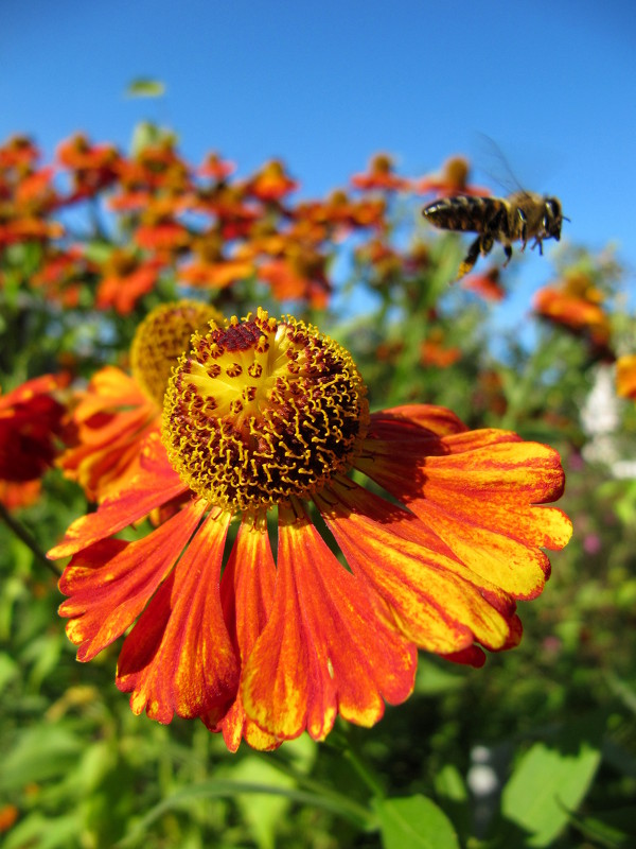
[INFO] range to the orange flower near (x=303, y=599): 7.1 centimeters
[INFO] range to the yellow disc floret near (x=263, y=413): 7.5 centimeters
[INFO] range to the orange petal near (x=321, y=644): 6.7 centimeters
